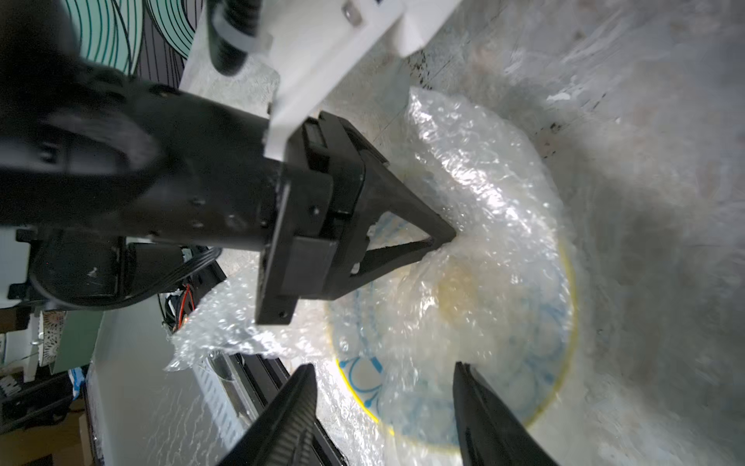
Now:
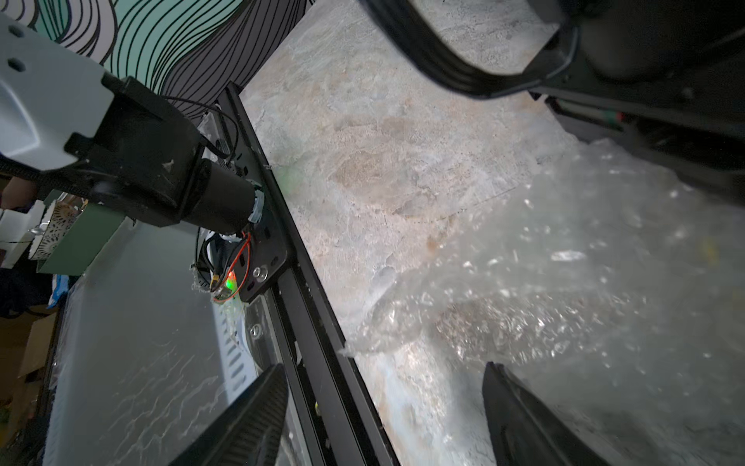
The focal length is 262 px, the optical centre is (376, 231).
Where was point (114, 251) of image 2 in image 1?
[107, 333]
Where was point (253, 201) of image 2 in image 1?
[182, 259]
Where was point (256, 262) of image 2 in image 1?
[198, 303]
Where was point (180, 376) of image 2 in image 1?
[178, 406]
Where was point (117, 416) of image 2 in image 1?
[148, 452]
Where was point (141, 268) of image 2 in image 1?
[130, 339]
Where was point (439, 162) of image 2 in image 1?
hidden
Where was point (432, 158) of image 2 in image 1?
hidden
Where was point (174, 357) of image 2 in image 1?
[170, 395]
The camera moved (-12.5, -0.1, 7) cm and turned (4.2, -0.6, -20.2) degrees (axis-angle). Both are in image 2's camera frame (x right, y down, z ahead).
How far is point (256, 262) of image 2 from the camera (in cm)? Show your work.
In image 1: (198, 303)
Lens distortion: small
Corrected for the turn = (198, 303) rotated by (-4.2, 0.6, 20.2) degrees = (182, 256)
Disparity in x = 182 - 256 = -74 px
Pixels from centre = 182 - 376 = -194 px
Depth = (focal length * move right - pixels from centre * move ahead) / disparity = (262 * (-12.5) - (-194) * 7) / (-74) = (-3275 - (-1358)) / (-74) = -1917 / (-74) = 25.9 cm
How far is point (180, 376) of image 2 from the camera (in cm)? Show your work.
In image 1: (178, 406)
Lens distortion: small, but non-square pixels can throw off triangulation
Depth ~ 27.6 cm
